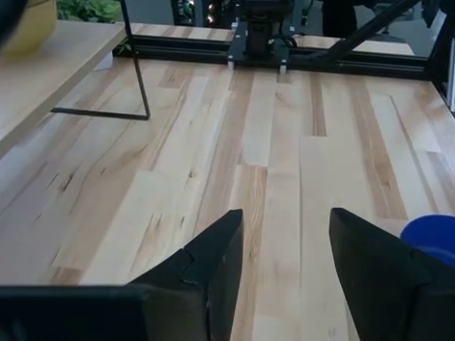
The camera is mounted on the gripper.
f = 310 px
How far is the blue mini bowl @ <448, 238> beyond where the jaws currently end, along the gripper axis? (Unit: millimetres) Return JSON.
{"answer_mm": 202}

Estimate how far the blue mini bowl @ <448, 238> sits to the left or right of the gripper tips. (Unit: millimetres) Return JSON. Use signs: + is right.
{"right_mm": 198}

